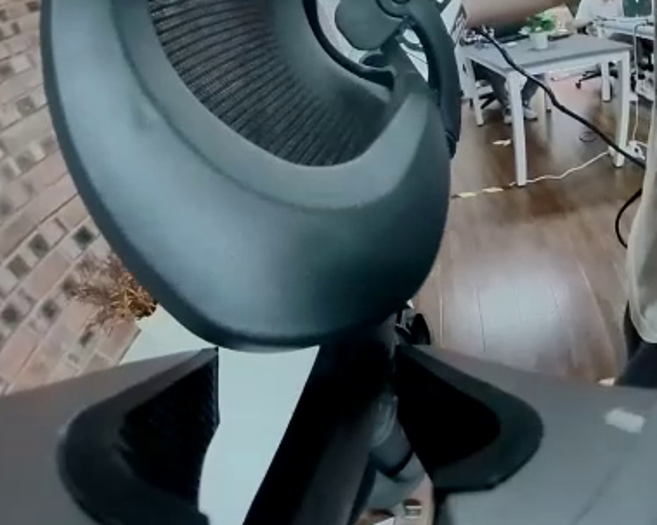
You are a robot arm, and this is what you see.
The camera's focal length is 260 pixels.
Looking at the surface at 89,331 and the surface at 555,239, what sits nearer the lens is the surface at 89,331.
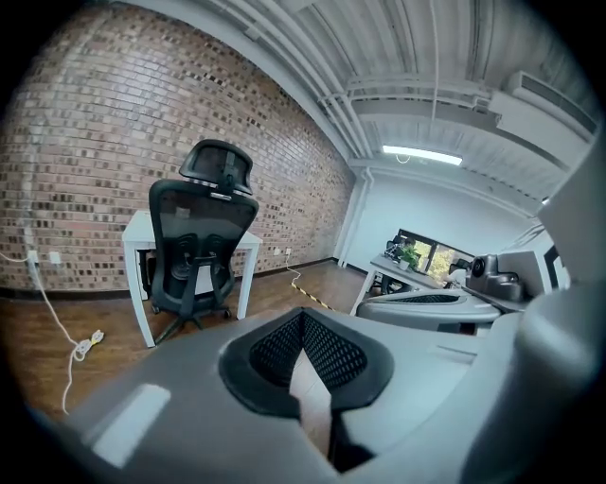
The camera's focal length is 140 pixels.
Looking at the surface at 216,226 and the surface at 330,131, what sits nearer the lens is the surface at 216,226.
